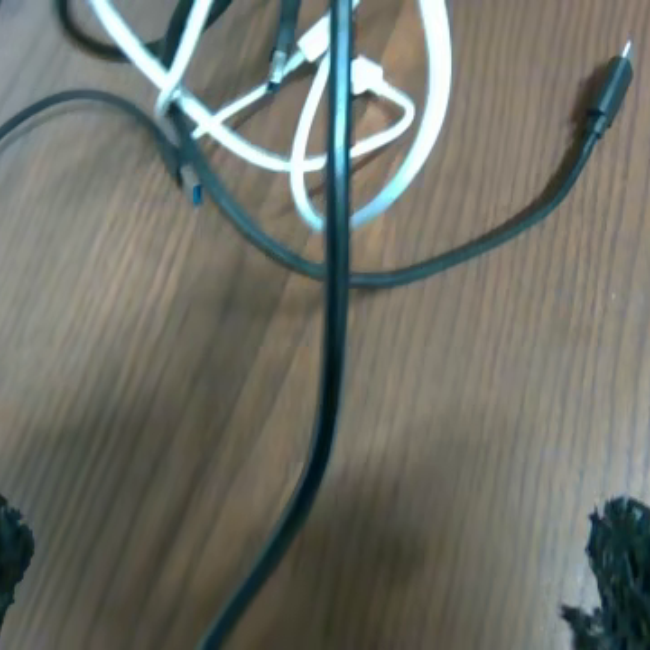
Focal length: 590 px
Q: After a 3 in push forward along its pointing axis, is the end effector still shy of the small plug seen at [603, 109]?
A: Yes
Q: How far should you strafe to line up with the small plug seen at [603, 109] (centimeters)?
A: Right 9.7 cm
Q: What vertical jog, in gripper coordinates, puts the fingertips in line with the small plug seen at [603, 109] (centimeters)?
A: Up 5.2 cm
